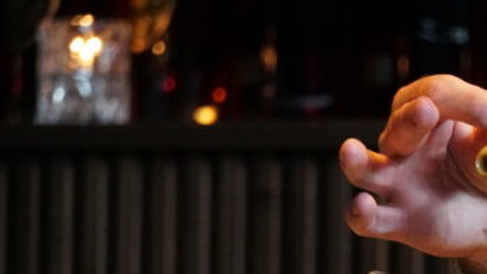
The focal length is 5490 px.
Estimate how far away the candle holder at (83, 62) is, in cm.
432.0
